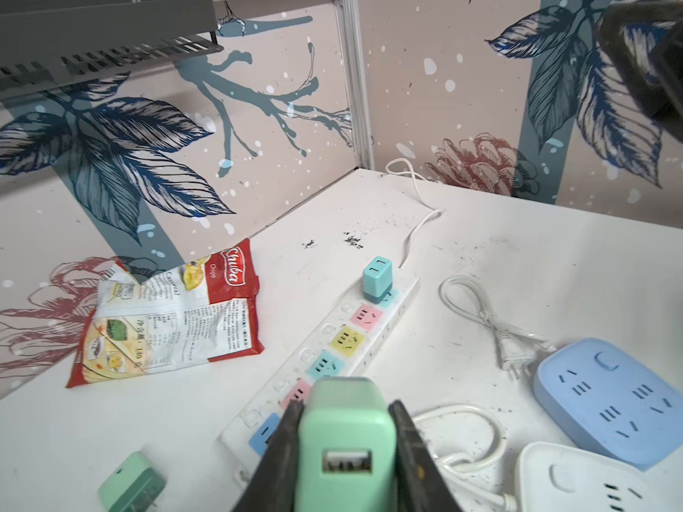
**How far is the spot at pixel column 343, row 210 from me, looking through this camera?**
Close to 680 millimetres.

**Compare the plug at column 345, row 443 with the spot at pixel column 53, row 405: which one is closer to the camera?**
Should be the plug at column 345, row 443.

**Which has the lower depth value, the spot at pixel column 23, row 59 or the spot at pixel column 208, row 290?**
The spot at pixel column 23, row 59 is closer.

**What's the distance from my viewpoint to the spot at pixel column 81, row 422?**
It's about 375 millimetres away.

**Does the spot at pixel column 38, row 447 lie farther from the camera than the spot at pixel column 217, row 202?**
No

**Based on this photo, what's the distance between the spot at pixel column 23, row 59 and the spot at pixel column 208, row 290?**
The distance is about 294 millimetres.

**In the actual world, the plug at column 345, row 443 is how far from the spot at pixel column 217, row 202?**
Approximately 633 millimetres.

